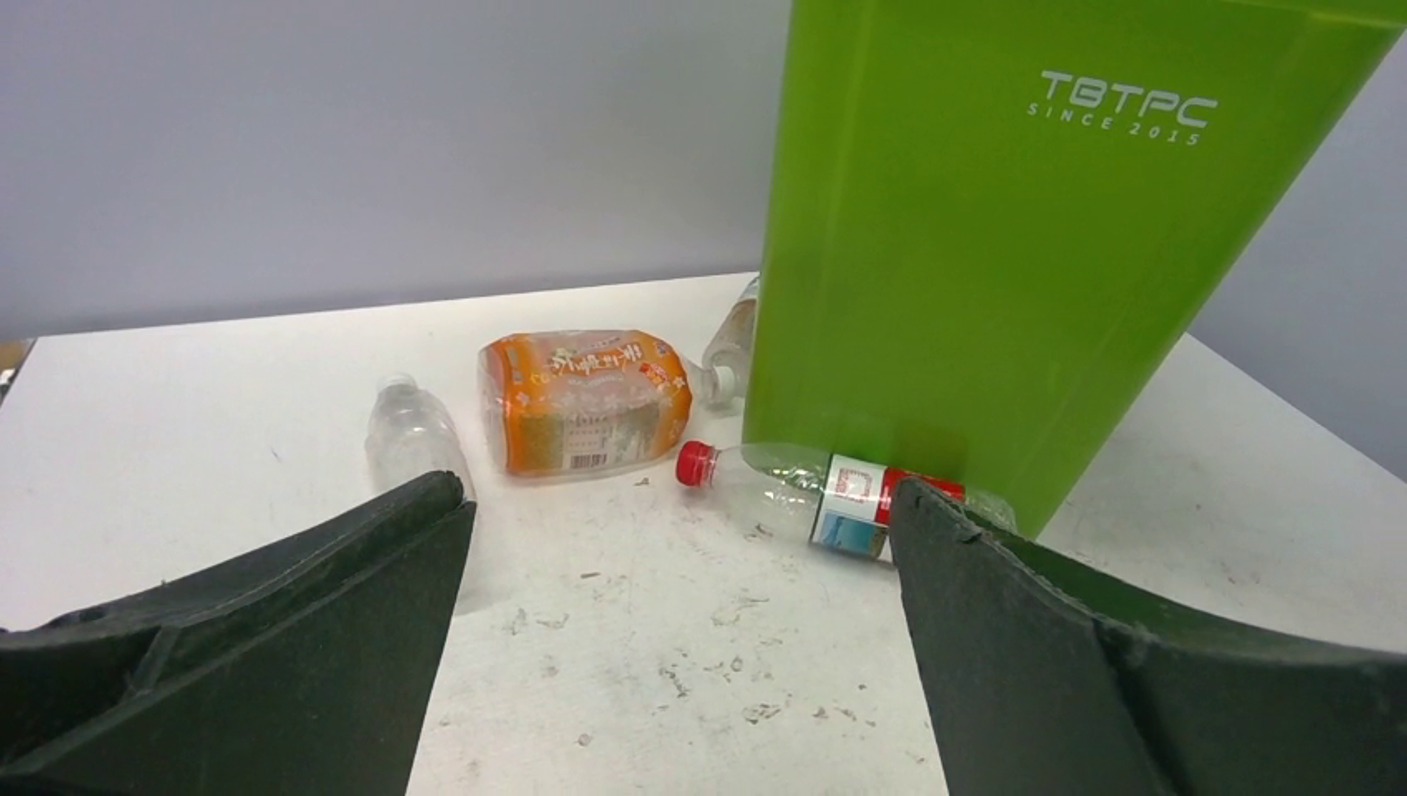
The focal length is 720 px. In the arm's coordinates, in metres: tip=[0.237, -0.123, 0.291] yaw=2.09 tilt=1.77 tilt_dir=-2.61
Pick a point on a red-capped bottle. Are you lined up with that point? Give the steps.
Red-capped bottle: at (813, 490)
Going straight down, the gripper lands: below the picture
Gap right in the picture ≈ 0.105 m
Gap up in the picture ≈ 0.232 m
Picture right, in the arm's axes = (cos(yaw), sin(yaw)) = (cos(2.09), sin(2.09)) = (-0.496, 0.868)
Picture up, in the arm's axes = (-sin(yaw), cos(yaw)) = (-0.868, -0.496)
Move = gap right × picture right + gap up × picture up = 0.105 × (-0.496, 0.868) + 0.232 × (-0.868, -0.496) = (-0.253, -0.024) m
Goal = tip + move = (0.237, -0.123) + (-0.253, -0.024) = (-0.016, -0.147) m
Distance to move = √((-0.253)² + (-0.024)²) = 0.254 m
Lined up (within 0.02 m)? 0.254 ≥ 0.02, so no
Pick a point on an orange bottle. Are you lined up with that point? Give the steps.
Orange bottle: at (581, 398)
Going straight down, the gripper lands: below the picture
Gap right in the picture ≈ -0.058 m
Gap up in the picture ≈ 0.296 m
Picture right, in the arm's axes = (cos(yaw), sin(yaw)) = (cos(2.09), sin(2.09)) = (-0.496, 0.868)
Picture up, in the arm's axes = (-sin(yaw), cos(yaw)) = (-0.868, -0.496)
Move = gap right × picture right + gap up × picture up = -0.058 × (-0.496, 0.868) + 0.296 × (-0.868, -0.496) = (-0.228, -0.197) m
Goal = tip + move = (0.237, -0.123) + (-0.228, -0.197) = (0.009, -0.320) m
Distance to move = √((-0.228)² + (-0.197)²) = 0.301 m
Lined up (within 0.02 m)? 0.301 ≥ 0.02, so no
